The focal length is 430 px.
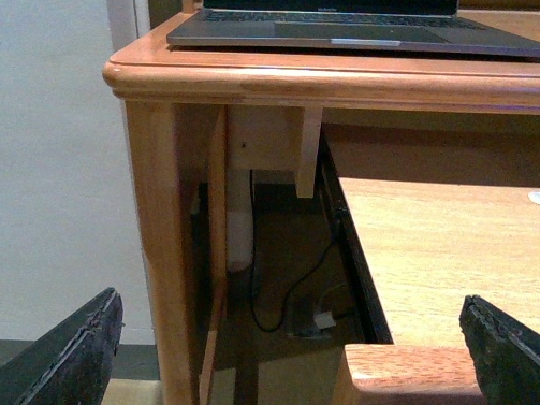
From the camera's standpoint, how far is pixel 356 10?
51.3 cm

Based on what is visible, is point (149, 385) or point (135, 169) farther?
point (149, 385)

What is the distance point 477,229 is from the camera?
0.287m

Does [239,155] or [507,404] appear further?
[239,155]

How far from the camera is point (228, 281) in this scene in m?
1.097

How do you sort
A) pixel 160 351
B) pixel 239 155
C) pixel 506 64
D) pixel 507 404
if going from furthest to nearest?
1. pixel 239 155
2. pixel 160 351
3. pixel 506 64
4. pixel 507 404

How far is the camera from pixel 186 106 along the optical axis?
35.9cm

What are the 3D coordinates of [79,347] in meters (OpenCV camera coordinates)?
(-0.035, 0.027, 0.077)

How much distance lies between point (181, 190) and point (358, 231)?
0.547ft

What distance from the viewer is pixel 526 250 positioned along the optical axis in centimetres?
26.8

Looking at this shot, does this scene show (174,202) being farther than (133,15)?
No

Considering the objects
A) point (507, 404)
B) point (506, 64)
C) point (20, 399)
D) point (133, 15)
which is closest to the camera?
point (20, 399)

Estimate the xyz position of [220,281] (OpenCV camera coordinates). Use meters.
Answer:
(-0.116, 0.187, 0.997)

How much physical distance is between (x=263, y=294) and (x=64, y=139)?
27.37 inches

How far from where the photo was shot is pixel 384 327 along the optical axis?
0.206 metres

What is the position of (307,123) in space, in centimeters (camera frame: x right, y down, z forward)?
(2.8, -6.0, 32.7)

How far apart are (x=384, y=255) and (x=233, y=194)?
0.715m

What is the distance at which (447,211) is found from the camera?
30.6cm

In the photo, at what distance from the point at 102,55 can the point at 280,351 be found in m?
0.735

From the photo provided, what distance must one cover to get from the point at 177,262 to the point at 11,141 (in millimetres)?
393

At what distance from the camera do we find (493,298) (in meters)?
0.226

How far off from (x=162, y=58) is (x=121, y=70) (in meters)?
0.031

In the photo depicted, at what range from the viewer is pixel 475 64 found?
0.327 metres
